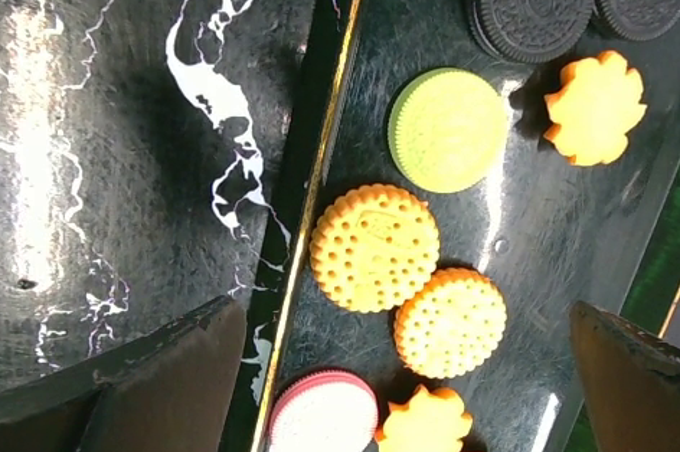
(1) Select right or left: which side of the black gold-rimmed tray near (561,232) is the pink cookie on in the image?
a: left
b: right
Solution: a
(2) Advancing 4 centimetres: do the gripper fingertips pass the black gold-rimmed tray near (561,232)?
a: Yes
b: No
Solution: b
(3) In the image, is the black gold-rimmed tray near (561,232) up or down from the pink cookie?
a: up
b: down
Solution: a
